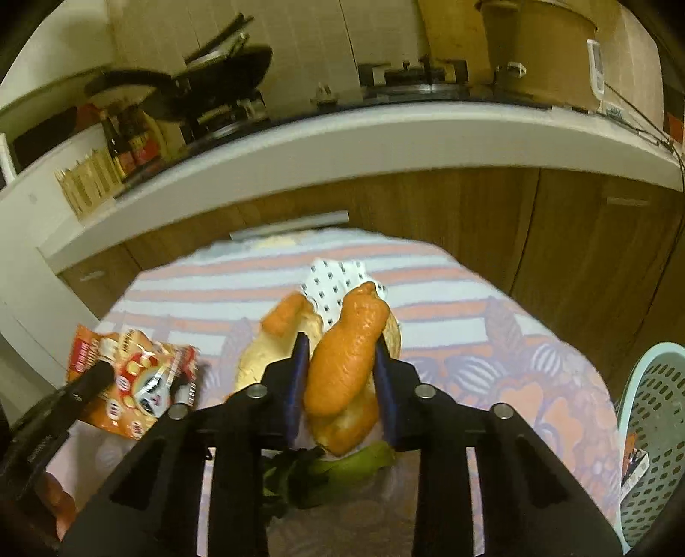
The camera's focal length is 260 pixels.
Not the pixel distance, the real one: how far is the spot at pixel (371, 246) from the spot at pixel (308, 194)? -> 90 millimetres
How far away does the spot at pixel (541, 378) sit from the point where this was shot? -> 124 millimetres
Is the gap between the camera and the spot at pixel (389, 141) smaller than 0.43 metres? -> yes
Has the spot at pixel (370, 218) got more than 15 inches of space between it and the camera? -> no
